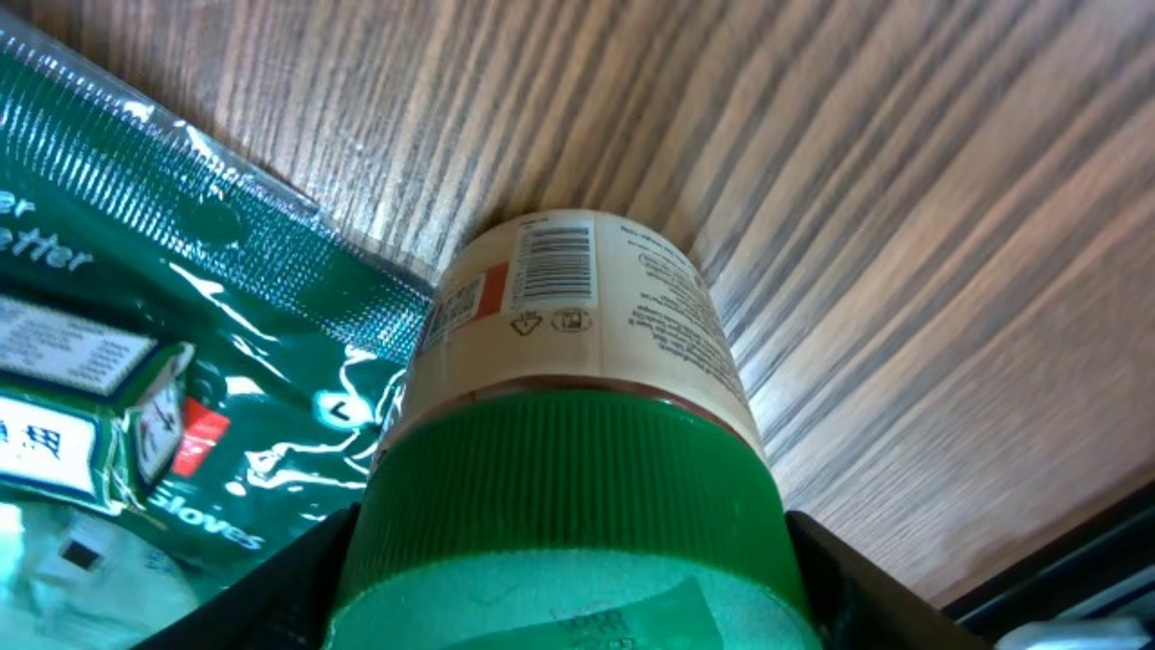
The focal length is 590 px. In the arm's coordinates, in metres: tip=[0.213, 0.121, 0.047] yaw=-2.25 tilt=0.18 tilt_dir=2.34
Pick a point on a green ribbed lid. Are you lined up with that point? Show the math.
Green ribbed lid: at (569, 524)
Going straight down, the gripper lands at: (578, 322)
Gap right in the image ≈ 0.001 m
Gap up in the image ≈ 0.029 m, ignoring height (the point only appears below the landing spot because of the viewpoint)
Image right, in the arm's axes = (cos(yaw), sin(yaw)) = (cos(-2.25), sin(-2.25)) = (-0.628, -0.778)
Image up, in the arm's axes = (-sin(yaw), cos(yaw)) = (0.778, -0.628)
Move = gap right × image right + gap up × image up = 0.001 × (-0.628, -0.778) + 0.029 × (0.778, -0.628) = (0.022, -0.019) m
New position = tip + move = (0.213, 0.121) + (0.022, -0.019) = (0.235, 0.102) m
Length of the move = √(0.022² + (-0.019)²) = 0.029 m
Lined up (within 0.02 m)? 0.029 ≥ 0.02, so no
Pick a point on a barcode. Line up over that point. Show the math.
Barcode: at (554, 262)
Going straight down, the gripper lands at: (578, 322)
Gap right in the image ≈ -0.004 m
Gap up in the image ≈ 0.033 m
Image right, in the arm's axes = (cos(yaw), sin(yaw)) = (cos(-2.25), sin(-2.25)) = (-0.628, -0.778)
Image up, in the arm's axes = (-sin(yaw), cos(yaw)) = (0.778, -0.628)
Move = gap right × image right + gap up × image up = -0.004 × (-0.628, -0.778) + 0.033 × (0.778, -0.628) = (0.028, -0.018) m
New position = tip + move = (0.213, 0.121) + (0.028, -0.018) = (0.241, 0.103) m
Length of the move = √(0.028² + (-0.018)²) = 0.033 m
Lined up before moving (within 0.02 m)? 0.033 ≥ 0.02, so no
